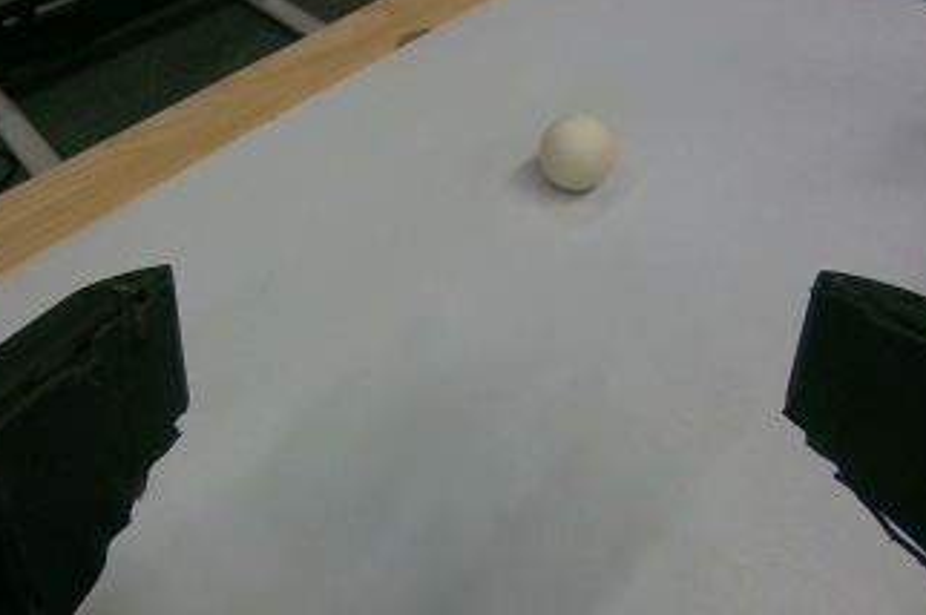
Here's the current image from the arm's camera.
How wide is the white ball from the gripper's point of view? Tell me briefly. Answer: 3.9 centimetres wide.
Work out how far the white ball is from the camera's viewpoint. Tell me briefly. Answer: I'd say 31.5 centimetres.
